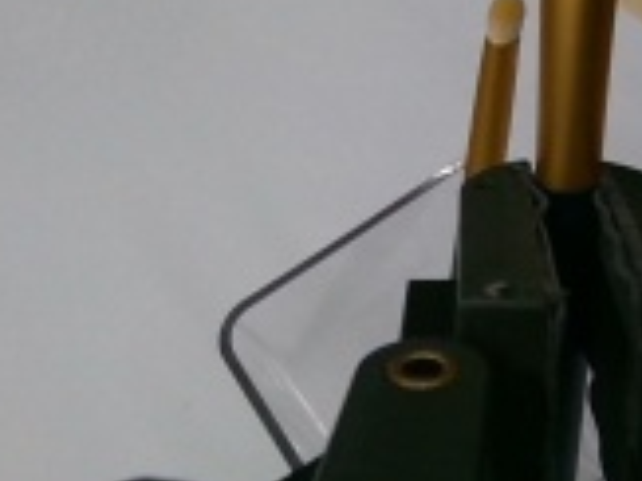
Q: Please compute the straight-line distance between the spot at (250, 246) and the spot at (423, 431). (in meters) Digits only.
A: 0.224
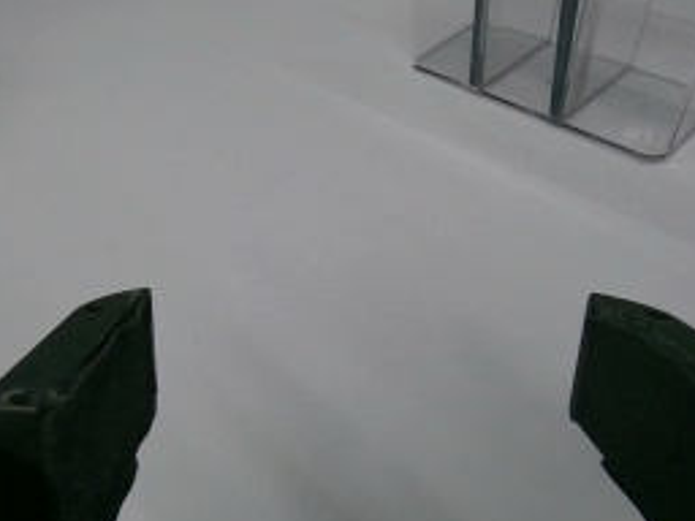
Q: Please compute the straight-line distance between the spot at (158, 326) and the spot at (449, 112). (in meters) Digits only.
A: 0.156
